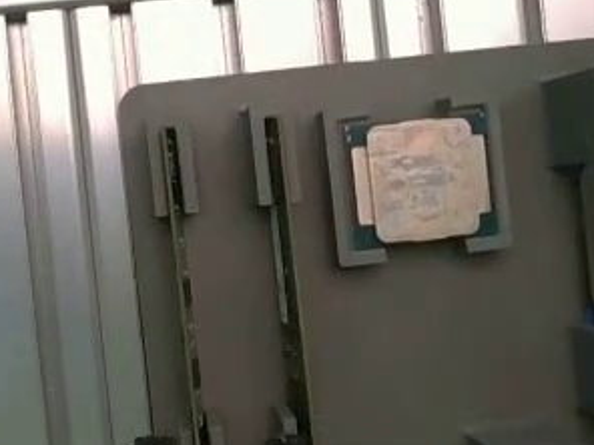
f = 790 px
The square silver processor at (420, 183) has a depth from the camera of 294 millimetres.
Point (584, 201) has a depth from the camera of 310 millimetres.
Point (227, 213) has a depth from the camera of 294 millimetres.
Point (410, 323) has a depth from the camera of 308 millimetres.
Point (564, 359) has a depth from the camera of 320 millimetres.
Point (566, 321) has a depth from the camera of 320 millimetres.
